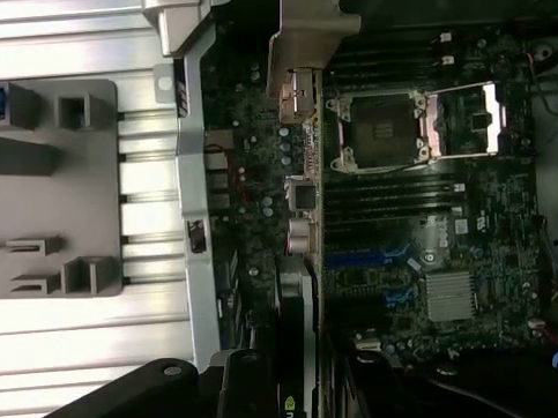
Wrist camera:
Looking at the CPU socket seen at (392, 129), how wide is it? Answer: About 7 centimeters.
i need the depth for the metal bracket seen at (176, 6) Answer: About 27 centimeters.
Measure the CPU socket seen at (392, 129) for me, longest side. Answer: About 14 centimeters.
How far apart are the metal bracket seen at (176, 6) and the CPU socket seen at (392, 129) in real space, point to point? Answer: About 23 centimeters.
